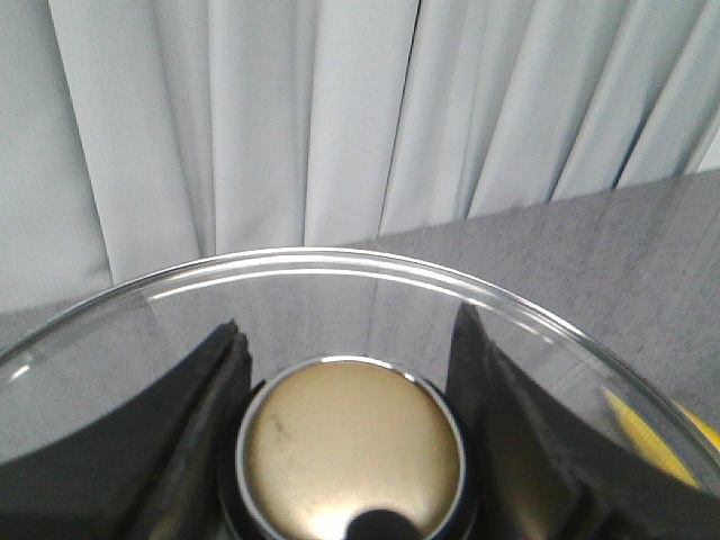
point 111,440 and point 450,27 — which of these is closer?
point 111,440

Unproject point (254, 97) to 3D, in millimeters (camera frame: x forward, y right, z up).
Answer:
(476, -91, 127)

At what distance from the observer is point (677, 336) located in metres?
0.55

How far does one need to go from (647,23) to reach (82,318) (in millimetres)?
658

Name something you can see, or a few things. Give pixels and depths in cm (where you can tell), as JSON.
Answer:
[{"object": "round gold-coloured knob", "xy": [350, 455], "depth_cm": 9.3}, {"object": "glass lid", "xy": [339, 270]}]

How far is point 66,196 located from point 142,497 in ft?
1.46

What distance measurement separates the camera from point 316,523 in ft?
0.28

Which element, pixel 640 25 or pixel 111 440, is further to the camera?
pixel 640 25

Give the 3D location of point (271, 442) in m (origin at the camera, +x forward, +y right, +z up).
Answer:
(0.094, -0.015, -0.034)

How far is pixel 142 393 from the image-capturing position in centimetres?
8.7

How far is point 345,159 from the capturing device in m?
0.55

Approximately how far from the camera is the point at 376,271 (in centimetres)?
21.8

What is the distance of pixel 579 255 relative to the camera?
2.126 feet

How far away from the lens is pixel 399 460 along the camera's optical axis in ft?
0.30

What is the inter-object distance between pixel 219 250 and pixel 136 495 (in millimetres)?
502

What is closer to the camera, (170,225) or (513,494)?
(513,494)

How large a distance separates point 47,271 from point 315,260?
0.37 m

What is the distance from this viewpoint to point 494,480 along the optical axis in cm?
9.3
